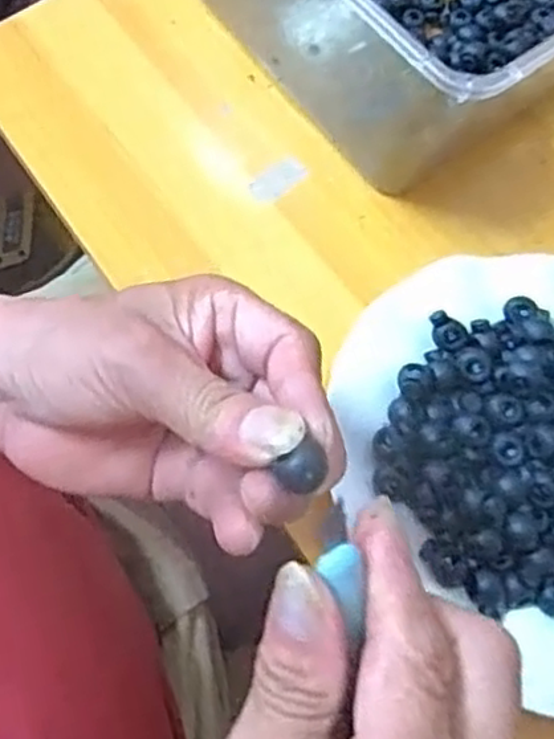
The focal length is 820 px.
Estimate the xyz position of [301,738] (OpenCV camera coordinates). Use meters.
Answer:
(0.003, 0.089, 0.243)

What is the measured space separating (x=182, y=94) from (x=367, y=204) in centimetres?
12.5

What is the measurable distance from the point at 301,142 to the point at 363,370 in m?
0.141

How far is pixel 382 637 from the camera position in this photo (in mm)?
243

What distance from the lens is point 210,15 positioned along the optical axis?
46.6cm

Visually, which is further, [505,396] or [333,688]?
[505,396]

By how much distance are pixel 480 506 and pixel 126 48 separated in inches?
12.06

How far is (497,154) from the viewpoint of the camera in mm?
462

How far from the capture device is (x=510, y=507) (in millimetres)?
388

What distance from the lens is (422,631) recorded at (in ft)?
0.803

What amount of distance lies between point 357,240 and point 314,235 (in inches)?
0.87

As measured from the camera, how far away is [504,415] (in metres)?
0.397

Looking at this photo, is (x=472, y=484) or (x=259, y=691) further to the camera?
(x=472, y=484)

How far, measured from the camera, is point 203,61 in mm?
463

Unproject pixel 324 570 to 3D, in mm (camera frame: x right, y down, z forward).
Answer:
(10, 51, 249)

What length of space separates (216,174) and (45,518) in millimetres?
197

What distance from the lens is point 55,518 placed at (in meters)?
0.381

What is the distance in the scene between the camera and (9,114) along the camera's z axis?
439 mm

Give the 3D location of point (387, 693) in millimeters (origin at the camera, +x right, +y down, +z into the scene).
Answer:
(24, 75, 236)

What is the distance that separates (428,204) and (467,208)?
2.0 cm
